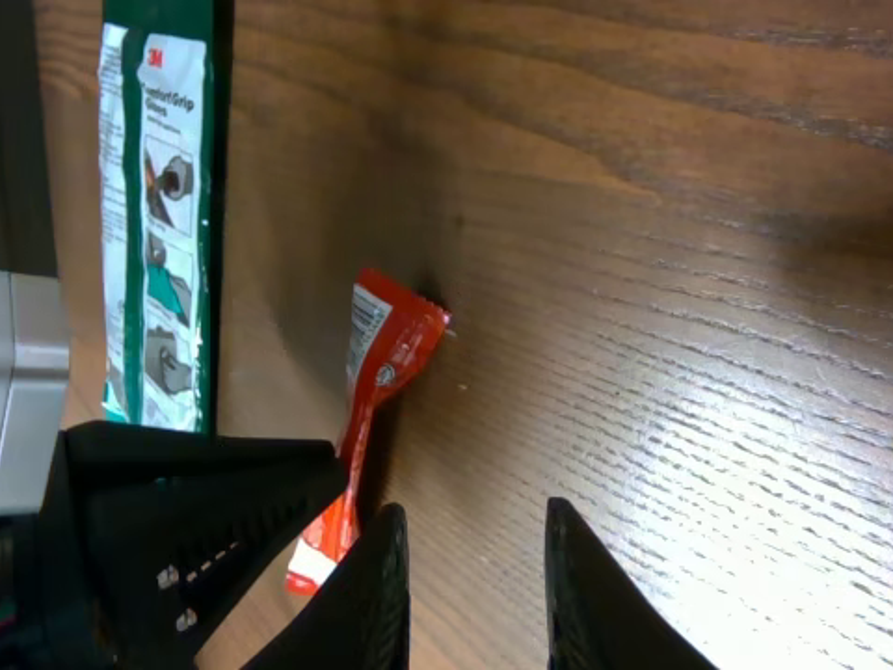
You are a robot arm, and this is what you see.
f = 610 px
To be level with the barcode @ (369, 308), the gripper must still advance one hundred fourteen millimetres.
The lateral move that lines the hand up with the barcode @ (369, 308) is thirty-three millimetres left.
